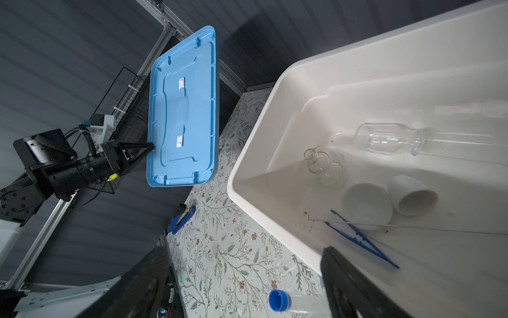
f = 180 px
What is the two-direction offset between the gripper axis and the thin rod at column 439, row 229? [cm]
Right 23.7 centimetres and down 8.4 centimetres
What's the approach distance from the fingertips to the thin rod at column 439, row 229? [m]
0.089 metres
